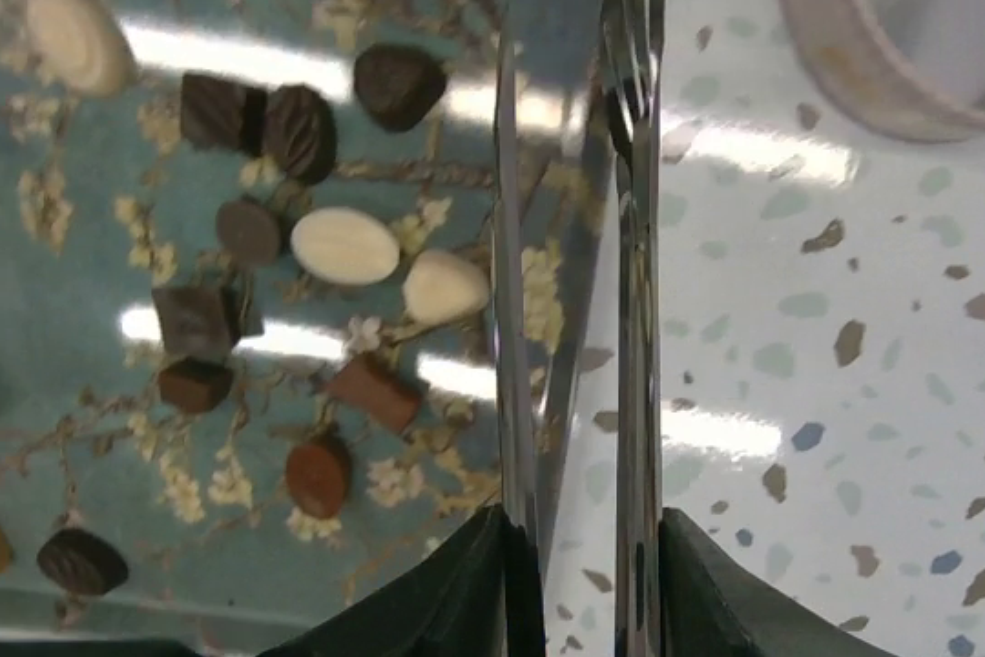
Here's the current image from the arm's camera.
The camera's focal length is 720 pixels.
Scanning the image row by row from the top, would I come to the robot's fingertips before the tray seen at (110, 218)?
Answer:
No.
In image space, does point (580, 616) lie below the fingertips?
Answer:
Yes.
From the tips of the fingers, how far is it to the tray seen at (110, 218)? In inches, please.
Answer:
Close to 10.1 in.
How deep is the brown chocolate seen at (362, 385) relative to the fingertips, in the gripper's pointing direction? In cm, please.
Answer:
Looks like 12.0 cm.
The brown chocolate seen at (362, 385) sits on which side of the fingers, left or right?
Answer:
The brown chocolate seen at (362, 385)? left.
